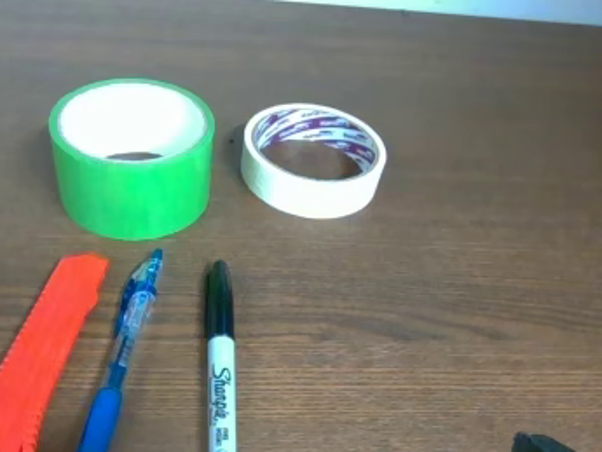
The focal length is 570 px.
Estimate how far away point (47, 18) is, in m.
0.500
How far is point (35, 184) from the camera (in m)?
0.343
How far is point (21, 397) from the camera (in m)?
0.230
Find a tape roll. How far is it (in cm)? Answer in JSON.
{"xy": [131, 124], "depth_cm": 35.8}
